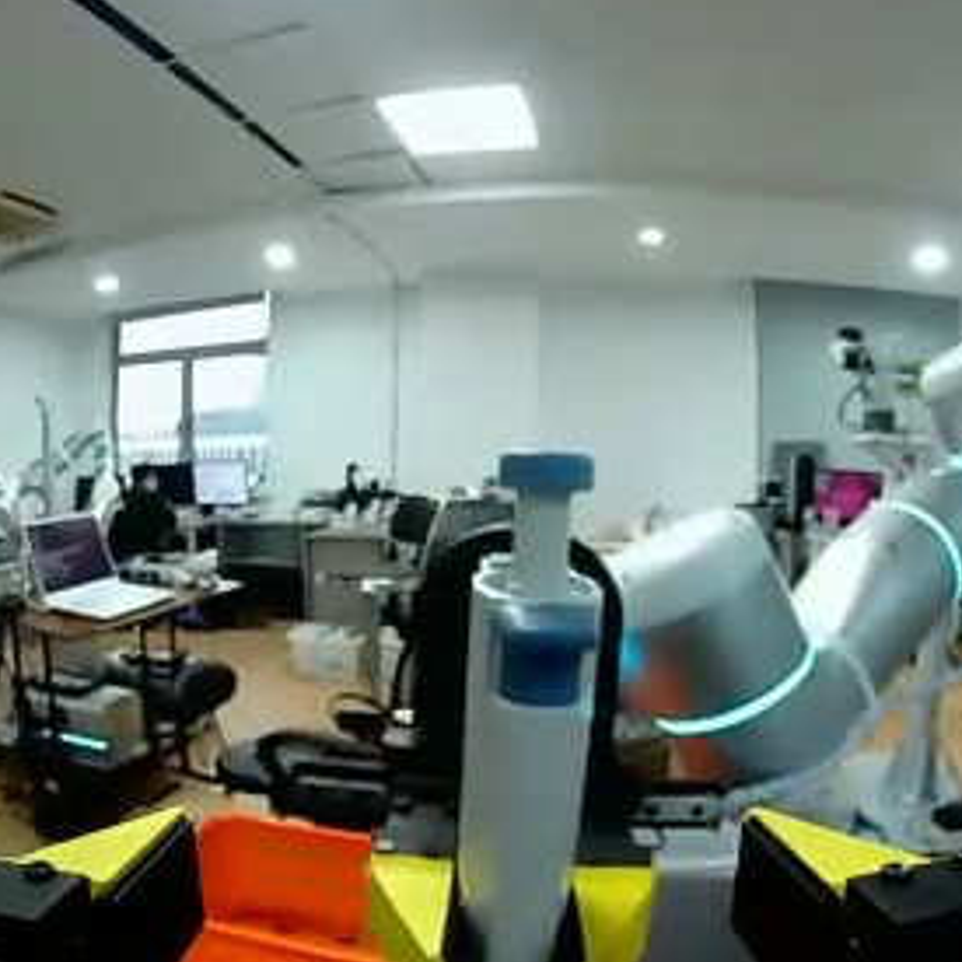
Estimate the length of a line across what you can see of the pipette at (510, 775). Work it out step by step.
Actual span ~ 2.4 cm
Endpoints: (462, 772), (584, 780)
Span in pixels = sqrt((584 - 462)**2 + (780 - 772)**2) = 122 px
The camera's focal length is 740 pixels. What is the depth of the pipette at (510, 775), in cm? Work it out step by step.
Distance from the camera = focal length * actual span / span in pixels = 740 * 2.4 / 122 = 14.6 cm
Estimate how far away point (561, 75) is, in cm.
239.9
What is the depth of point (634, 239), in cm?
421.0
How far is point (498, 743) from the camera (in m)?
0.13
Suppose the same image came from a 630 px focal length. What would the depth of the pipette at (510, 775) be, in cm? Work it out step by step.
Distance from the camera = focal length * actual span / span in pixels = 630 * 2.4 / 122 = 12.4 cm
